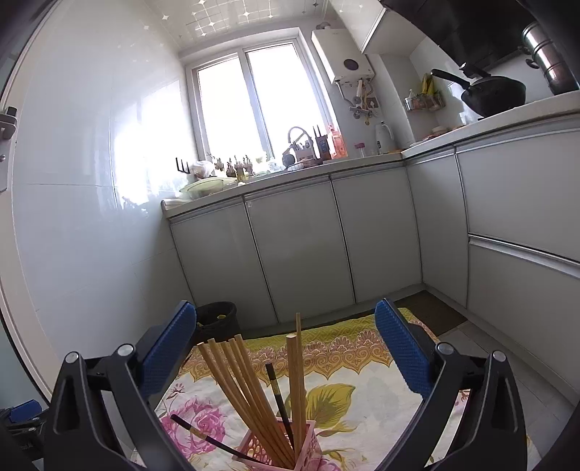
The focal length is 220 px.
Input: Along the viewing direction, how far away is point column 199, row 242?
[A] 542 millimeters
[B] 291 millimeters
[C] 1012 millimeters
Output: [C] 1012 millimeters
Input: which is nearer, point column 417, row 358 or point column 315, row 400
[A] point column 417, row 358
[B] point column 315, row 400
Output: [A] point column 417, row 358
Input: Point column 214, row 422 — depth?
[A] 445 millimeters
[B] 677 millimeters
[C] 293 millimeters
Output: [C] 293 millimeters
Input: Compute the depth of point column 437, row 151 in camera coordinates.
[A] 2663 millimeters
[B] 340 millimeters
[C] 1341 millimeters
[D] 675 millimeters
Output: [D] 675 millimeters
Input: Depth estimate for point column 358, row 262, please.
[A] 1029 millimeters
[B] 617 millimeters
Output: [A] 1029 millimeters
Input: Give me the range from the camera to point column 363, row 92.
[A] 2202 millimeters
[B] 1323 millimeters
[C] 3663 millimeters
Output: [B] 1323 millimeters
